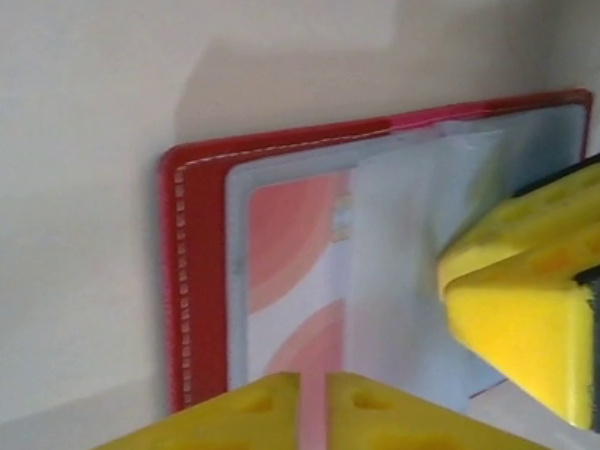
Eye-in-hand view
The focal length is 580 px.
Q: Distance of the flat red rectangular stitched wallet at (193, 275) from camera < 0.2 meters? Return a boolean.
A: True
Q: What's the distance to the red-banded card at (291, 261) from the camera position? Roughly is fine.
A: 0.13 meters
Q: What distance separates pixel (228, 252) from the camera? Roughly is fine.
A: 0.12 meters
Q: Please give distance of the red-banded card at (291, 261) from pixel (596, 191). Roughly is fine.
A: 0.09 meters
